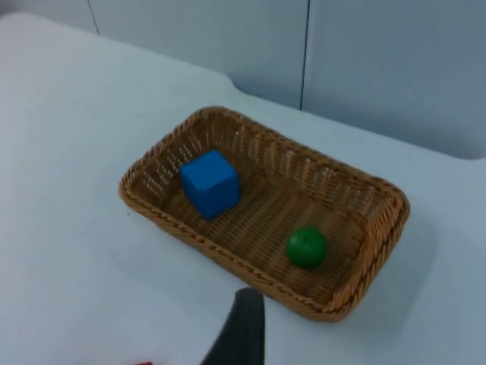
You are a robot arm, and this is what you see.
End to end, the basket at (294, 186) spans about three hundred millimetres.
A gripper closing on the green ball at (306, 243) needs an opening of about forty-two millimetres.
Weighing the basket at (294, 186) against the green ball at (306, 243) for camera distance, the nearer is the green ball.
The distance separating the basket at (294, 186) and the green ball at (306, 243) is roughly one hundred seventeen millimetres.
